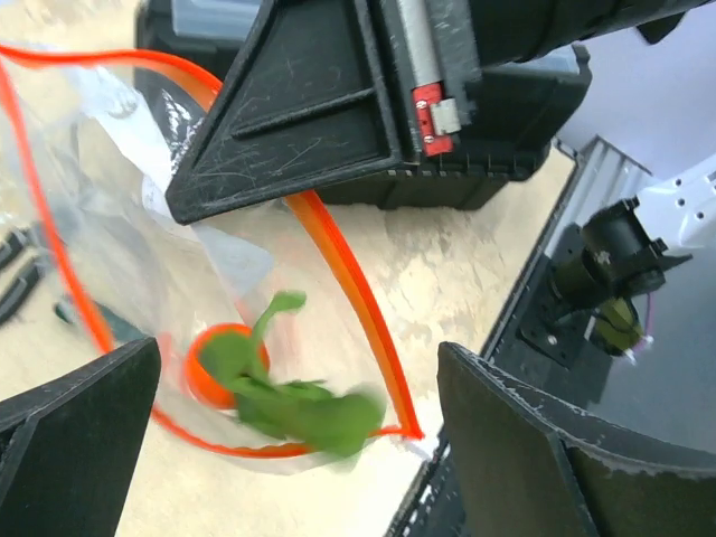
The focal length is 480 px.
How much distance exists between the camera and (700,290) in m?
0.67

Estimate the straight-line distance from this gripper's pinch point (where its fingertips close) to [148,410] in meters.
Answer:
0.05

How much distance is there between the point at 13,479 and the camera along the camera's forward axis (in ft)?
0.24

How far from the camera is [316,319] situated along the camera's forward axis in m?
0.48

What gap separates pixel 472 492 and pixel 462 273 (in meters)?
0.47

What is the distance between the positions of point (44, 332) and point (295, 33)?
38.2 centimetres

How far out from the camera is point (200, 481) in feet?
1.28

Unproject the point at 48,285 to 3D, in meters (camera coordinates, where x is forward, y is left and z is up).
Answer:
(0.420, 0.285, -0.016)

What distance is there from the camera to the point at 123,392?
0.11 metres

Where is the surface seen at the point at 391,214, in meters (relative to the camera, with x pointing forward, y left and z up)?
(0.582, -0.038, 0.065)

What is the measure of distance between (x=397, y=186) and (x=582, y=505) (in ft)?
1.54

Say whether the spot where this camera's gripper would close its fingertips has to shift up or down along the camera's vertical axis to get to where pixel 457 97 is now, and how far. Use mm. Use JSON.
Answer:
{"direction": "up", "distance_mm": 73}

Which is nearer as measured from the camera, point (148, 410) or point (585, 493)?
point (585, 493)

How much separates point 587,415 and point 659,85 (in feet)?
2.39

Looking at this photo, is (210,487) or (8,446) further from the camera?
(210,487)

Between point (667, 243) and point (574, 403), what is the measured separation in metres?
0.19

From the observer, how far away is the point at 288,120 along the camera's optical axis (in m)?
0.16

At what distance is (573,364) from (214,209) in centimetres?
50.0

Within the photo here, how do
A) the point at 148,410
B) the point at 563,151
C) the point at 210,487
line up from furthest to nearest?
the point at 563,151
the point at 210,487
the point at 148,410

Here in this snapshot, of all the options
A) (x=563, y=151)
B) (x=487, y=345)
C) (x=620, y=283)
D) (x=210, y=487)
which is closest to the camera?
(x=210, y=487)

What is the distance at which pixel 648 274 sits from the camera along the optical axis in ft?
1.57

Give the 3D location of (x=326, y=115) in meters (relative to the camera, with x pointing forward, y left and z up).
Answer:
(0.157, 0.011, 0.050)

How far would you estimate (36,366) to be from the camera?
0.39 meters

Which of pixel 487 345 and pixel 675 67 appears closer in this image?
pixel 487 345

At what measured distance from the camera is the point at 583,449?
0.238 ft

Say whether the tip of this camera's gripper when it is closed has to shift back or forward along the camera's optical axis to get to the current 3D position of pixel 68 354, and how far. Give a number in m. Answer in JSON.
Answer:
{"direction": "forward", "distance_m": 0.254}

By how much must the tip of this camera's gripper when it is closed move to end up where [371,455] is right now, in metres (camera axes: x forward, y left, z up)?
(0.298, -0.031, -0.147)
